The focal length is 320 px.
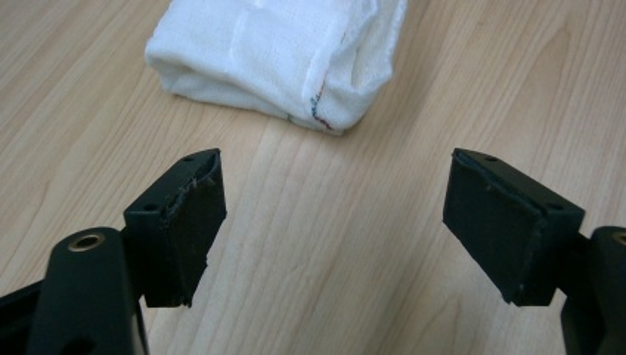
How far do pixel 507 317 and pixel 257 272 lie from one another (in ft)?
0.34

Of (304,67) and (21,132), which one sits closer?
(304,67)

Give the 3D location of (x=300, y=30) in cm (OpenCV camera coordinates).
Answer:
(-0.6, -7.4, 16.1)

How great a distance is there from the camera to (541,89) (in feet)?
0.50

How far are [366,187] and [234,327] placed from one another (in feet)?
0.28

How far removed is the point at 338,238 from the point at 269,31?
108mm

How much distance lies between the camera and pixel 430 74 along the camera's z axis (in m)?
0.17

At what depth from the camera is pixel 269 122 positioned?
17.7 centimetres

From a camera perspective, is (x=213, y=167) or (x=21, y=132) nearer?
(x=213, y=167)

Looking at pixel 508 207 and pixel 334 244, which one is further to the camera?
pixel 334 244

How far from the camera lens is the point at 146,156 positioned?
0.612 ft

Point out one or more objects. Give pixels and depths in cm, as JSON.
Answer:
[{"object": "cloth", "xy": [285, 56], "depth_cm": 15.8}]

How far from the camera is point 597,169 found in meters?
0.13

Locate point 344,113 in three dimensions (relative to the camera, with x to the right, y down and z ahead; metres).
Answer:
(0.015, -0.031, 0.154)

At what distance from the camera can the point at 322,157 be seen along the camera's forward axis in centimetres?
16.2

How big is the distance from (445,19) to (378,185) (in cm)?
10.5

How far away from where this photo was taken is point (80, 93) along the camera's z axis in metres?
0.22

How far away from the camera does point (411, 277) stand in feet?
0.44
